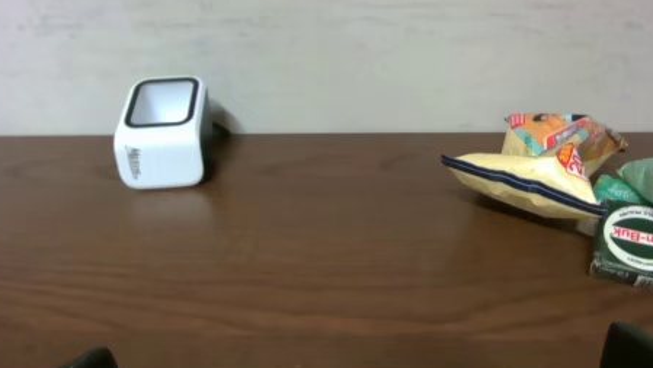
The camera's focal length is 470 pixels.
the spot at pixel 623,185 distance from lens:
39.5 cm
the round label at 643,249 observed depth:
33.0 cm
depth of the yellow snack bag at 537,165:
37.5 cm
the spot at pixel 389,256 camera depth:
38.9 cm
